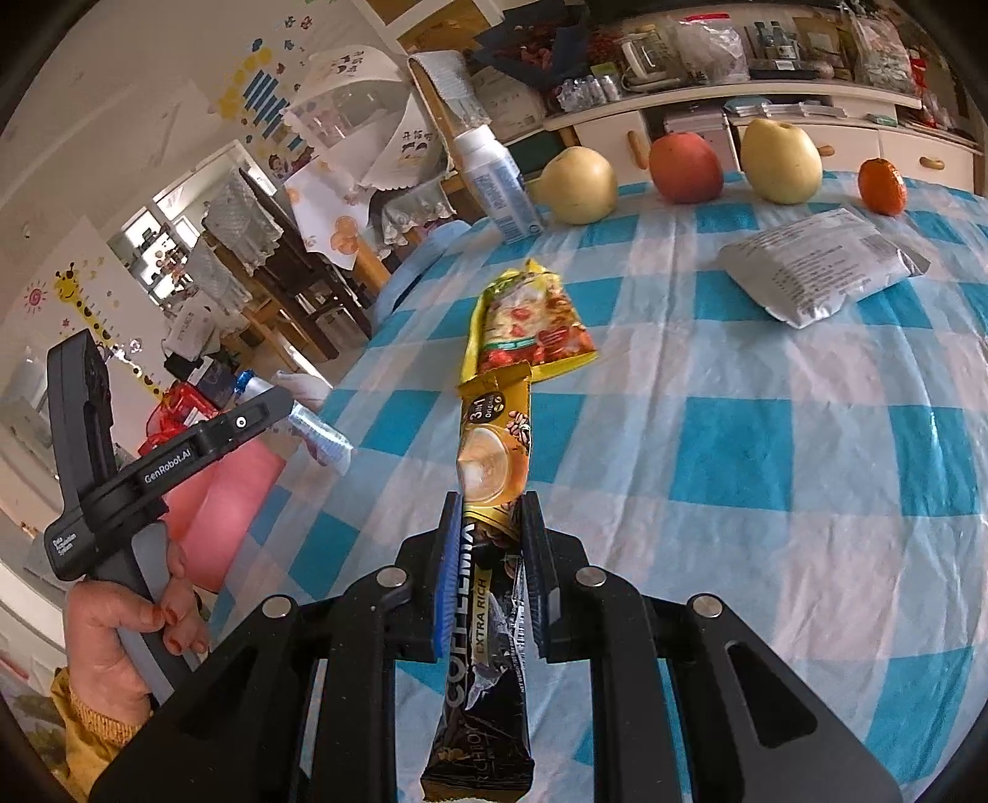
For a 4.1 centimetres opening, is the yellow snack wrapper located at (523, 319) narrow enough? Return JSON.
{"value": false}
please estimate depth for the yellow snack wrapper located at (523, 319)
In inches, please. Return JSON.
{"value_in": 9.3}
